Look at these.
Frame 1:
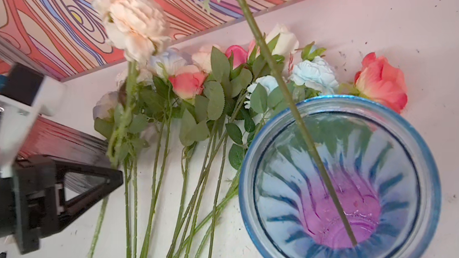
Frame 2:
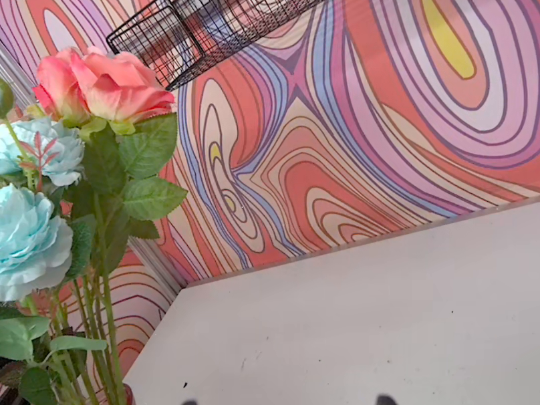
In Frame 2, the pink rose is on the left.
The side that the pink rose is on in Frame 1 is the right.
